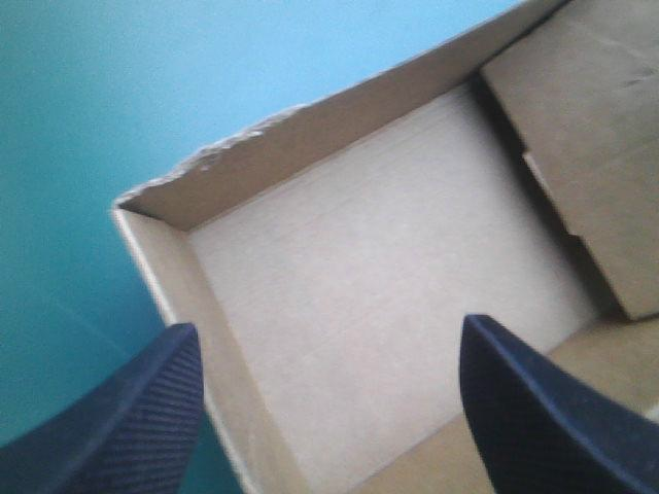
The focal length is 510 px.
In this picture, how far from the camera is the tray floor located at [381, 279]? Reply in plain English.
=> It's roughly 0.322 m from the lens.
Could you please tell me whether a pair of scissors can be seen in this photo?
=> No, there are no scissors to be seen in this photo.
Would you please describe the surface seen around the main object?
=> It is a plain blue to teal surface.
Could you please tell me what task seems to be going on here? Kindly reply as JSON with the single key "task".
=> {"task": "positioning the gripper over an open cardboard container"}
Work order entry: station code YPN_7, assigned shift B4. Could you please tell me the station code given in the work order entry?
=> The station code is YPN_7.
